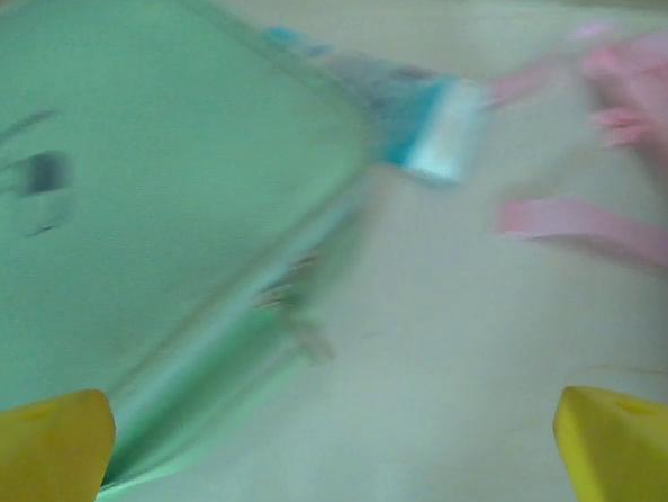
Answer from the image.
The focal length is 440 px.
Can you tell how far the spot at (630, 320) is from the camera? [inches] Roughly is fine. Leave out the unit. 9
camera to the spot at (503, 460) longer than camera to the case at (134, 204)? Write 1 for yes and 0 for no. 1
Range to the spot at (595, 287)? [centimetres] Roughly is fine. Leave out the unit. 25
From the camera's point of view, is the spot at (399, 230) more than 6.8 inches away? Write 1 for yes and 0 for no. 1
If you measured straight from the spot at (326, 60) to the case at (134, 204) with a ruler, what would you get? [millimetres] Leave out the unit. 217
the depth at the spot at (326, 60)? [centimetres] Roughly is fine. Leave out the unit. 34
